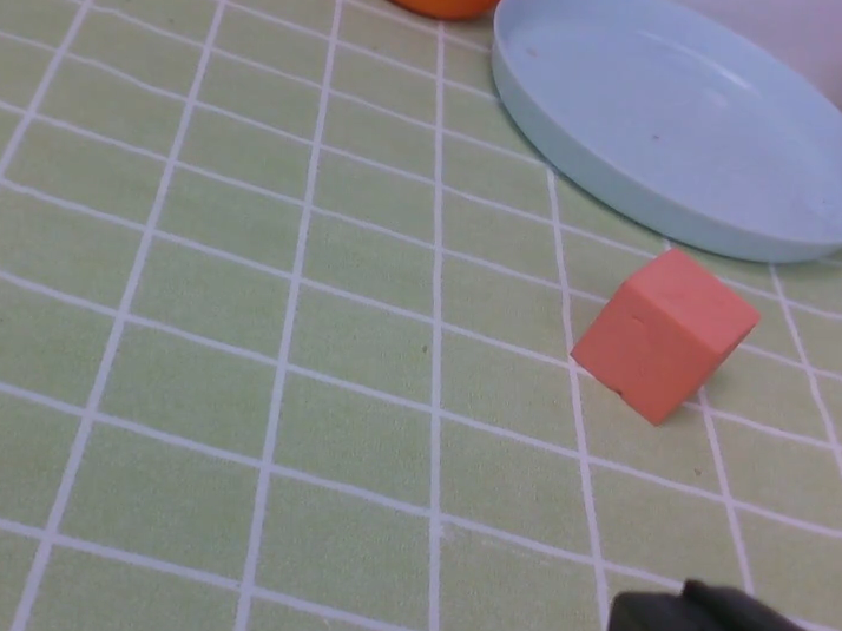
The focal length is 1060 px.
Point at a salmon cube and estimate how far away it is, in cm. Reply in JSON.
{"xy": [666, 334], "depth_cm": 31.2}
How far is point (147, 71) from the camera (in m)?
0.368
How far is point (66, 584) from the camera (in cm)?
22.7
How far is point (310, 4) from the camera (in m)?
0.438
